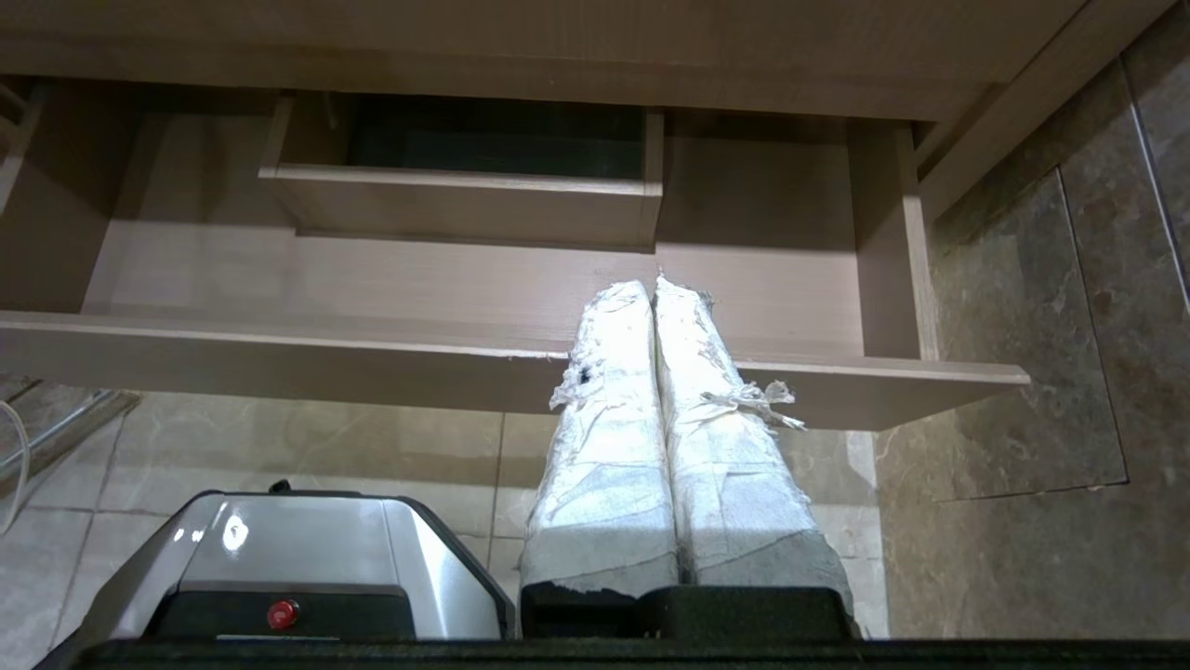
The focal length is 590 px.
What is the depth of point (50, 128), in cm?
64.6
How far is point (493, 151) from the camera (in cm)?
79.8
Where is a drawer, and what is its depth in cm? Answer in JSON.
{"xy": [365, 140], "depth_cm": 79.1}
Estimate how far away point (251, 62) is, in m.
0.549
